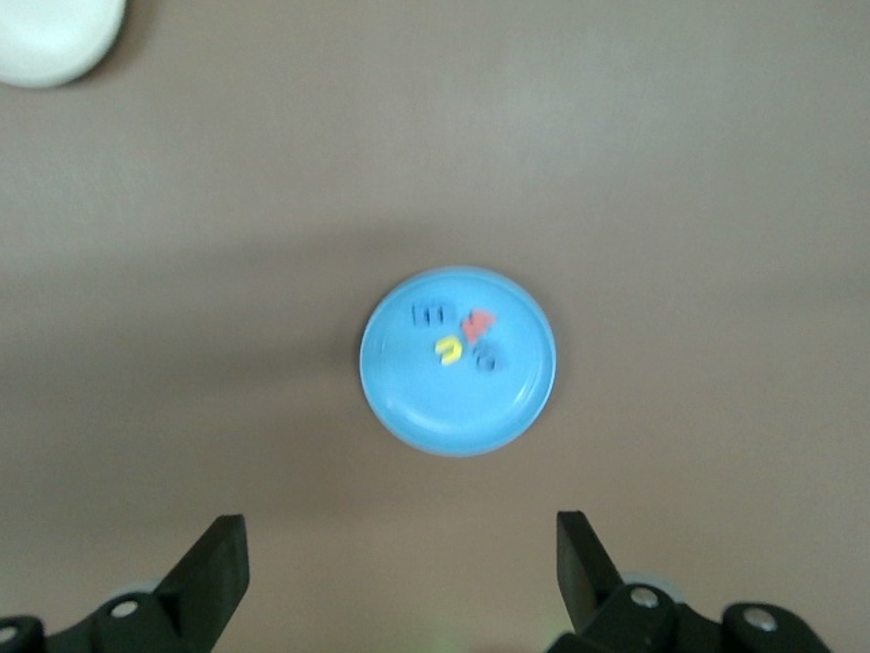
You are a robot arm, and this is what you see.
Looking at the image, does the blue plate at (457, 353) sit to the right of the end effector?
Yep.
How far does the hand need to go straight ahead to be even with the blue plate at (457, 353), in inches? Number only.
15.0
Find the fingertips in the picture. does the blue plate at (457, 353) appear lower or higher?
Higher.
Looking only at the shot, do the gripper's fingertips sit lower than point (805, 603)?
Nope.
